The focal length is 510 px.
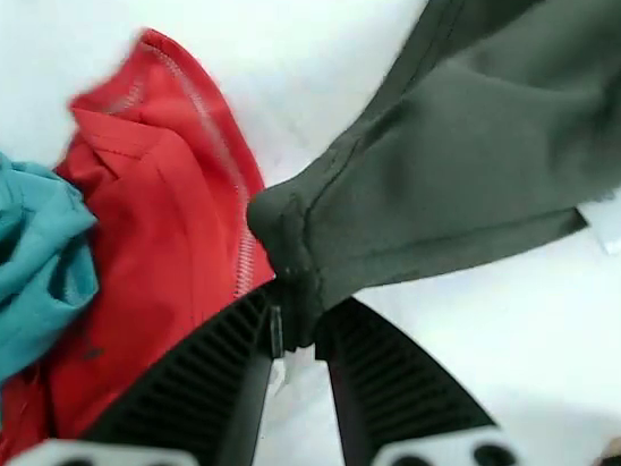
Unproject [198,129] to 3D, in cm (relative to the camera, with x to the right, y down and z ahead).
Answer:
(-5.6, -5.2, 25.7)

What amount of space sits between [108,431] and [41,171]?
243 mm

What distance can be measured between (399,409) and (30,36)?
0.296 metres

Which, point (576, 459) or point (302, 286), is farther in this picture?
point (576, 459)

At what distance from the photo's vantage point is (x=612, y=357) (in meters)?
0.248

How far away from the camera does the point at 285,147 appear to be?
264 mm

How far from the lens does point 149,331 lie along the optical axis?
0.225 meters

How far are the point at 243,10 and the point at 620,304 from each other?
0.763 feet

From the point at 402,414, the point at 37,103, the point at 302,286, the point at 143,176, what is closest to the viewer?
the point at 402,414

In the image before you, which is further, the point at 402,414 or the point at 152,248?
the point at 152,248

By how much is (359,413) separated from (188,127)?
19.9 centimetres

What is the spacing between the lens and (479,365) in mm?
266

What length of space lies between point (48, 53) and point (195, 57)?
0.088 m

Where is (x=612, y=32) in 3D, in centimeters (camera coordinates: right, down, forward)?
(11.0, -7.3, 18.1)

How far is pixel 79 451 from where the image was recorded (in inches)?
2.93

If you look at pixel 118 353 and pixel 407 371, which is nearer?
pixel 407 371

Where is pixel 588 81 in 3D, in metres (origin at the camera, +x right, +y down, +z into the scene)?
(0.103, -0.056, 0.185)

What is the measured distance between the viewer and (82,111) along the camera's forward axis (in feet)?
0.824

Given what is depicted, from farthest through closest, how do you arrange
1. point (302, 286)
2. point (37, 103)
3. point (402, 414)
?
point (37, 103), point (302, 286), point (402, 414)

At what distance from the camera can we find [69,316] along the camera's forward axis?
216 millimetres

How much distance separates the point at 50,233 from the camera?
0.223 metres

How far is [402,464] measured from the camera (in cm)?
7.4

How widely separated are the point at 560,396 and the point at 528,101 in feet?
0.524
